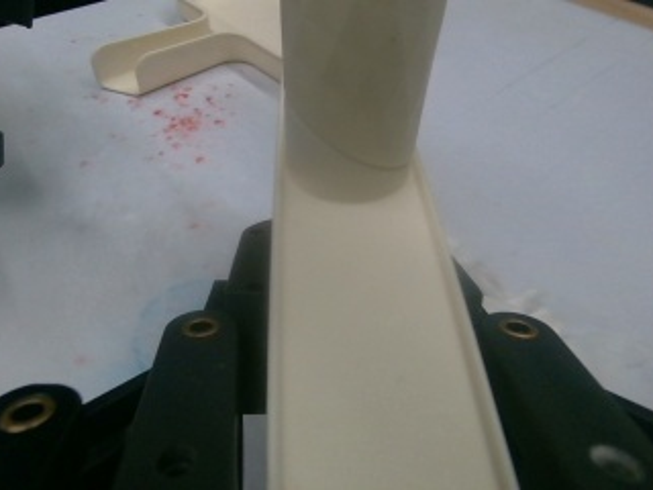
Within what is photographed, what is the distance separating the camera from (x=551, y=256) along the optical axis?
7.67 inches

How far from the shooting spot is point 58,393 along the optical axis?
0.061 meters

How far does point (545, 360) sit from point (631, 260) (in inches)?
6.30

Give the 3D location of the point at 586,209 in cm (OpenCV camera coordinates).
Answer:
(12.1, -1.7, 21.5)

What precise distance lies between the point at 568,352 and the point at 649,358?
12.6 centimetres

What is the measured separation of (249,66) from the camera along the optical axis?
0.928 feet

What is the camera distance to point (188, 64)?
0.264m

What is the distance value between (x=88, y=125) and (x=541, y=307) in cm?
24.0

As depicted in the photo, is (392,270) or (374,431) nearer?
(374,431)

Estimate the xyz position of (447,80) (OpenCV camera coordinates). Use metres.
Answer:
(0.076, -0.103, 0.283)

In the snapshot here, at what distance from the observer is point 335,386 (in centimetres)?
6.7

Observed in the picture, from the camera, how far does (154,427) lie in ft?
0.173

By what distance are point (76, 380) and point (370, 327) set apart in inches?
4.81

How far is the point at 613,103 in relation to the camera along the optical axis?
0.276m

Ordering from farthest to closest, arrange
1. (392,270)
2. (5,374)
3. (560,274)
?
(560,274) → (5,374) → (392,270)

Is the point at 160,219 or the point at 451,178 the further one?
the point at 451,178

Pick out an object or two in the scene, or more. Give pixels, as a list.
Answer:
- handle (362, 70)

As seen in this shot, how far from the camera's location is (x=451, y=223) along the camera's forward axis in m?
0.204
